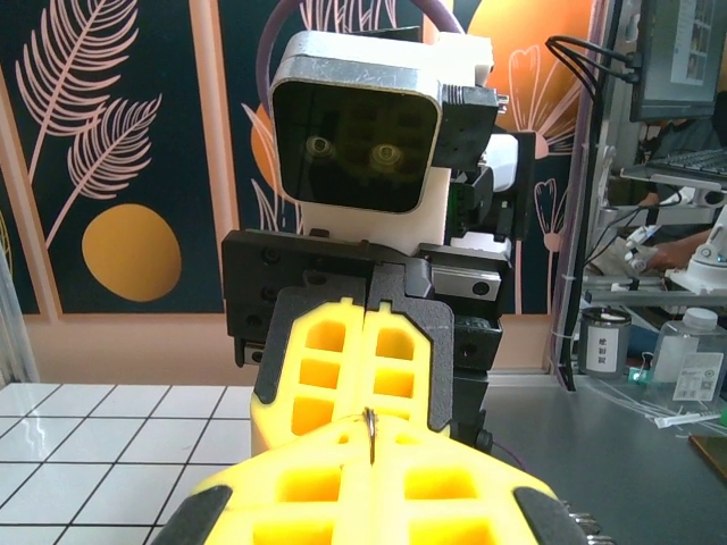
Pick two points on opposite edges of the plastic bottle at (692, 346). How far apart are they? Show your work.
Real size ≈ 16.0 cm
Opposite edges: (682, 405), (700, 309)
Apparent size = √((700 - 682)² + (405 - 309)²) = 98 px
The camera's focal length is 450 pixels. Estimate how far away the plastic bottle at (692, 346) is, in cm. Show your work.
Depth = focal length × real size / apparent size = 450 × 16.0 / 98 = 73.5 cm
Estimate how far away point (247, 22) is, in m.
0.669
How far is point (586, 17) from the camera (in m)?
0.657
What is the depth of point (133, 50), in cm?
68.7
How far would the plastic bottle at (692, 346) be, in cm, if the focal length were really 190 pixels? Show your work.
Depth = focal length × real size / apparent size = 190 × 16.0 / 98 = 31.0 cm
